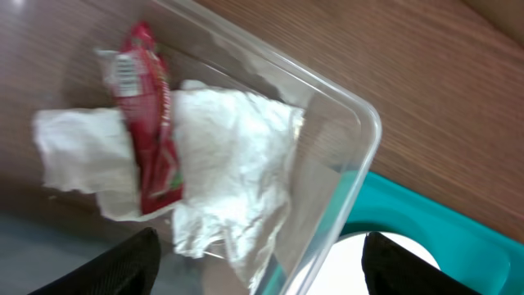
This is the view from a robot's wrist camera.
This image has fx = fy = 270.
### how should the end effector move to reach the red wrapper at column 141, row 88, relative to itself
Left: 3.5 in, up: 1.0 in, forward: 4.9 in.

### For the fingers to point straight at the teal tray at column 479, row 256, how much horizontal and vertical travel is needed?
Right: 10.2 in, down: 7.2 in.

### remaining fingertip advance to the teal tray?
Roughly 6.1 in.

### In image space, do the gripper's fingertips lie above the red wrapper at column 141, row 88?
No.

